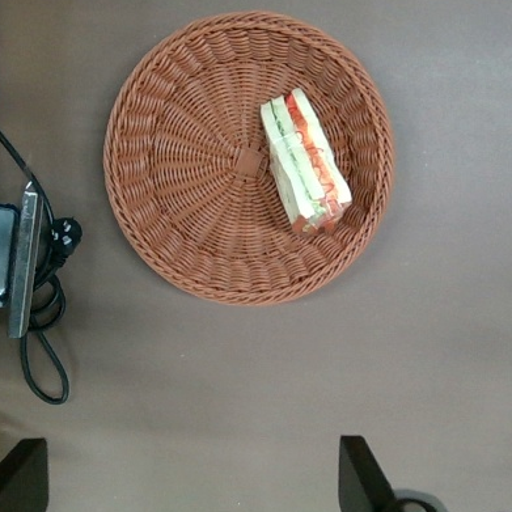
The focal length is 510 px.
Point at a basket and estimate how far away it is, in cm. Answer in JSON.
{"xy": [182, 156], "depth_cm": 54.4}
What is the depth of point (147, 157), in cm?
54.3
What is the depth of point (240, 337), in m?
0.597
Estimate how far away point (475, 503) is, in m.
0.635
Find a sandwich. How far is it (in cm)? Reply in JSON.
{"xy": [303, 163], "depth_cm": 46.5}
